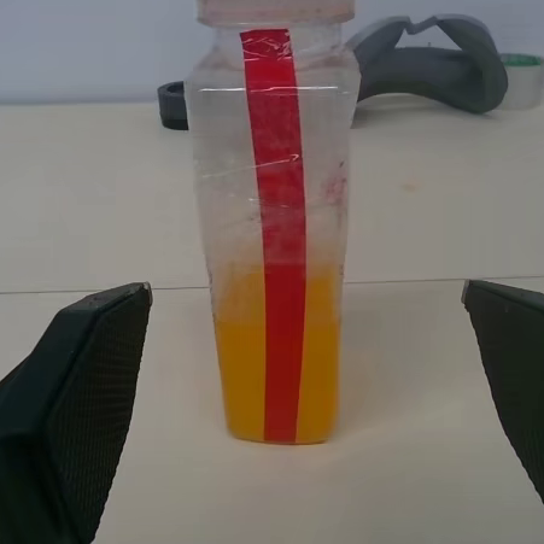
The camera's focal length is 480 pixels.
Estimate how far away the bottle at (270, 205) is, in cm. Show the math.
Physical span ≈ 4.1 cm
Edges: (197, 205), (347, 205)
Apparent span = 347 − 197 = 150 px
Depth = focal length × physical span ÷ apparent span = 480 × 4.1 ÷ 150 = 13.1 cm
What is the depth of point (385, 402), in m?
0.193
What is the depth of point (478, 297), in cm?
10.1
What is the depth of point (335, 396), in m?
0.169
